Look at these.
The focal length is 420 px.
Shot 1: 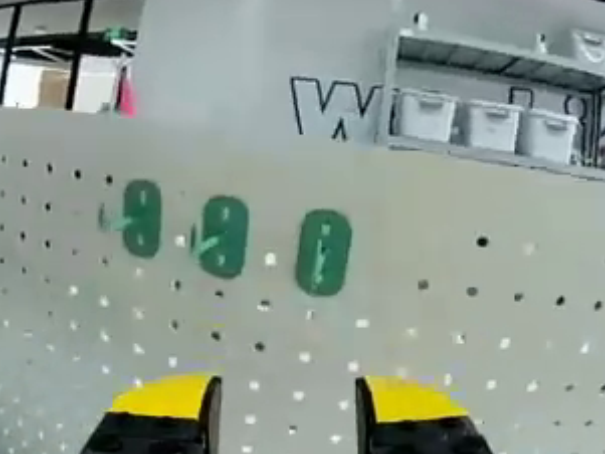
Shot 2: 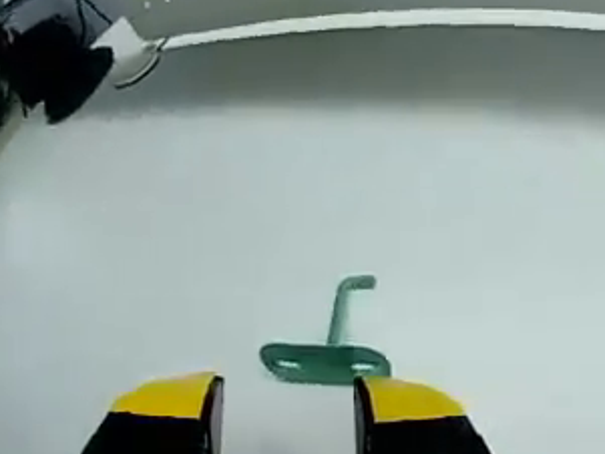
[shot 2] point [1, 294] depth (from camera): 242 millimeters
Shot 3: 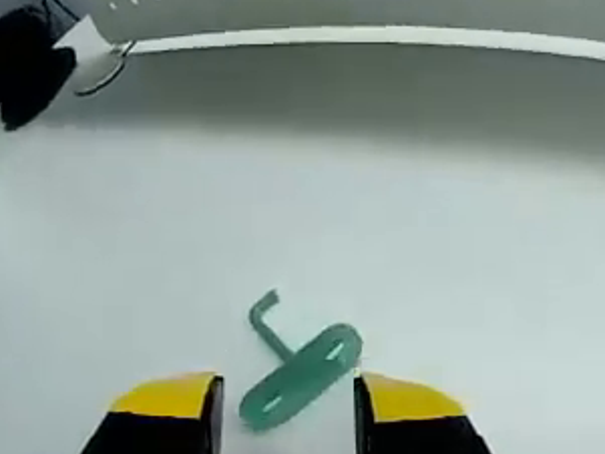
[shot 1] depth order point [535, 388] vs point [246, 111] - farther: point [246, 111]
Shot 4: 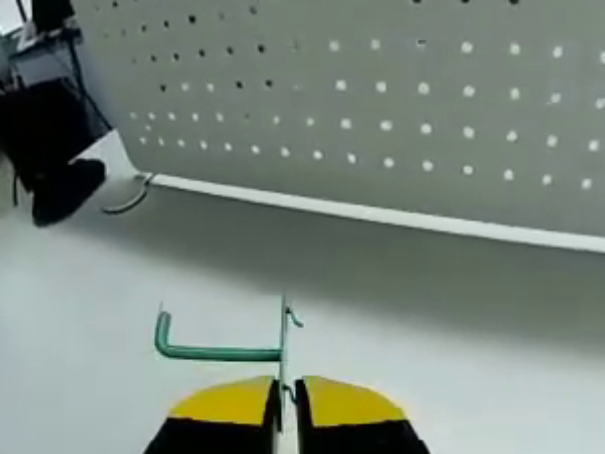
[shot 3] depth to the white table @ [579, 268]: 134 millimeters
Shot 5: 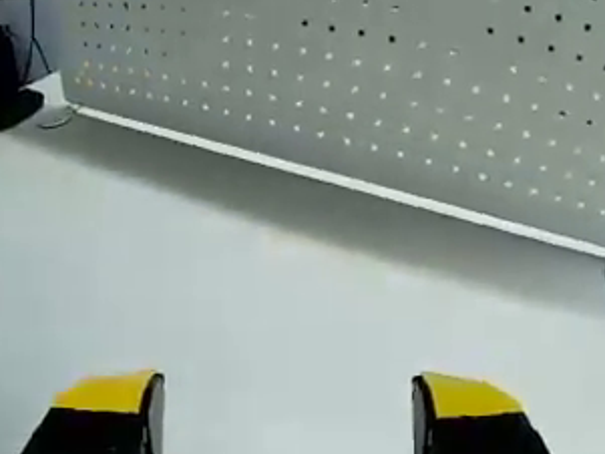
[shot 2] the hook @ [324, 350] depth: 136 millimeters
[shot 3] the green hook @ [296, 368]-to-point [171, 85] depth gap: 135 millimeters
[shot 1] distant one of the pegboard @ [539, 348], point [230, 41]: point [230, 41]
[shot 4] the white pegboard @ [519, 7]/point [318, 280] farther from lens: point [318, 280]
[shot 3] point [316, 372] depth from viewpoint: 136 millimeters
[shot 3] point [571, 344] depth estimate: 121 millimeters
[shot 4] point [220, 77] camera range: 283 millimeters
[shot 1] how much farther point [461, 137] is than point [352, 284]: 1872 millimeters
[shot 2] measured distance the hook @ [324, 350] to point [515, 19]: 231 millimeters
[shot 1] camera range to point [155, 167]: 221 millimeters
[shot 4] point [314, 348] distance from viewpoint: 231 millimeters
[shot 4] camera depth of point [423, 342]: 219 millimeters
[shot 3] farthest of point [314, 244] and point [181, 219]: point [181, 219]
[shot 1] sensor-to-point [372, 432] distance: 86 millimeters
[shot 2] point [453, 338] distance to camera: 141 millimeters
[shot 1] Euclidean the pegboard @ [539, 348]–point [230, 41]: 2709 millimeters
